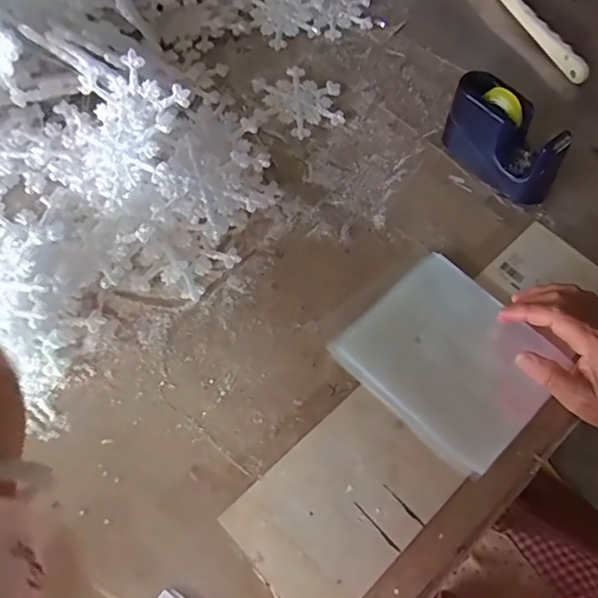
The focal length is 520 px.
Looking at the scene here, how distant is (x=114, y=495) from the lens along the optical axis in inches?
16.39

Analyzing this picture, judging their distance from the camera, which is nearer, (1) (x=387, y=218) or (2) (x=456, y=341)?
(2) (x=456, y=341)

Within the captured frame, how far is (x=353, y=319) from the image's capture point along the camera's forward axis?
0.476 metres

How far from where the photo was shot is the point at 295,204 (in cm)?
54.1

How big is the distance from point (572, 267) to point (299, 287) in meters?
0.279

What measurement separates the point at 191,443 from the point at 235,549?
8.9 cm

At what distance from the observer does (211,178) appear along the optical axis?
1.667 feet

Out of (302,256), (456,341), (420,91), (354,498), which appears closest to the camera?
(354,498)

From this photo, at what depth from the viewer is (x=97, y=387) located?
461 millimetres

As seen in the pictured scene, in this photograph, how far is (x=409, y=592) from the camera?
368mm

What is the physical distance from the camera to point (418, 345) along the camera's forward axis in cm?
45.9

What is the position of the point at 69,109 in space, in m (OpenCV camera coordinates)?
(-0.226, -0.190, 0.564)

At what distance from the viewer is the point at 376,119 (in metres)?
0.602

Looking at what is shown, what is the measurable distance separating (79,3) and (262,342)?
0.445m

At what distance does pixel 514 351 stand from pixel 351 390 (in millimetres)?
156

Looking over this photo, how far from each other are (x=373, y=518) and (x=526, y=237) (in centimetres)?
32.0

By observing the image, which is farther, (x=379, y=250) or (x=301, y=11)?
(x=301, y=11)

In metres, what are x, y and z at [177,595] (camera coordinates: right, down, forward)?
(-0.083, 0.210, 0.376)

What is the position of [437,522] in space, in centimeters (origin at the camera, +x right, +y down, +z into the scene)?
(10.8, 17.3, 38.6)

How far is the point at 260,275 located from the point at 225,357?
87 millimetres

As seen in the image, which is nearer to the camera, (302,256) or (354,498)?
(354,498)

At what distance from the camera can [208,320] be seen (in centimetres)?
48.3

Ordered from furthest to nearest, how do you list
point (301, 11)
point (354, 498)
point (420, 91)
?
point (301, 11)
point (420, 91)
point (354, 498)
